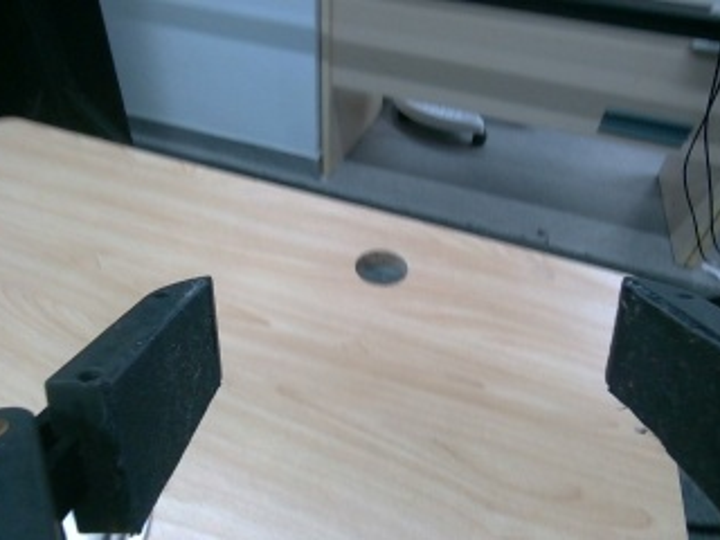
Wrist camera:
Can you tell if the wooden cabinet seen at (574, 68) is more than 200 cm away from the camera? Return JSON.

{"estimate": false}

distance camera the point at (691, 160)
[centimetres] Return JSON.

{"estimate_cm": 127.2}

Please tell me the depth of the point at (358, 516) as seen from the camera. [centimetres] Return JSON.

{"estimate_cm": 29.1}

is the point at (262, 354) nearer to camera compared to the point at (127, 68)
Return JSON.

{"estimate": true}

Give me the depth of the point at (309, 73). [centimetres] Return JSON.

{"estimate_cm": 143.2}

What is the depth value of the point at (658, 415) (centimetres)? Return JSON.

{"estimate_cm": 8.3}

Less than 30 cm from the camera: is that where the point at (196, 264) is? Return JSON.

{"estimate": false}

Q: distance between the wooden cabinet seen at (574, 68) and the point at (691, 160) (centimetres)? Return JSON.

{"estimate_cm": 40.7}

